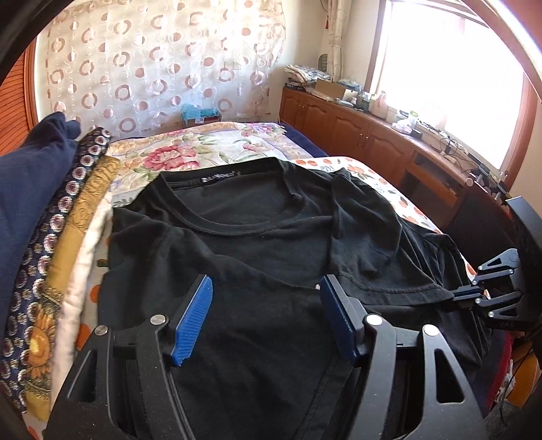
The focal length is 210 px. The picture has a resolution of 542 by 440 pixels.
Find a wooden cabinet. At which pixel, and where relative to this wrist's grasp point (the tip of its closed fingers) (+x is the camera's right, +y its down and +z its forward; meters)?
(356, 132), offset (0.641, -0.722, 1.150)

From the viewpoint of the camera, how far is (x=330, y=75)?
1505 mm

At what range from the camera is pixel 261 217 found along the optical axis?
0.797ft

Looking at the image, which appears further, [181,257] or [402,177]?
[402,177]

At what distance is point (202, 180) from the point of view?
270 mm

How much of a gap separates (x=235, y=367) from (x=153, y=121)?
1929 mm

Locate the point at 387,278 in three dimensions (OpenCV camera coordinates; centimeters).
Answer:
(12.8, 5.3, 19.0)

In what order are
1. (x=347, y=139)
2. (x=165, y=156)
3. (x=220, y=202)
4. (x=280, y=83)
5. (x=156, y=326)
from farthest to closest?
(x=280, y=83) → (x=347, y=139) → (x=165, y=156) → (x=220, y=202) → (x=156, y=326)

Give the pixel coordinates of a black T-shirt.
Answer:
(254, 244)

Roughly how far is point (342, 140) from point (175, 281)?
62.18 inches

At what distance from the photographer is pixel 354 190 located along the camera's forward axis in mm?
284

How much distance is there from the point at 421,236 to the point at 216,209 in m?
0.285

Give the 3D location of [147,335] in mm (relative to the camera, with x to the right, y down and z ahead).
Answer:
(-45, 40, 62)

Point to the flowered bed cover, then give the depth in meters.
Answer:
(190,152), 0.883 meters

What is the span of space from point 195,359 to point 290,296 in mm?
91

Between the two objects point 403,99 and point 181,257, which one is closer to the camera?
point 181,257

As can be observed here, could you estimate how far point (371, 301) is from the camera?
0.170m

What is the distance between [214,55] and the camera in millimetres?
1272

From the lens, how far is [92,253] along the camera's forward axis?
0.532 feet

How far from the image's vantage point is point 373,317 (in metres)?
0.073
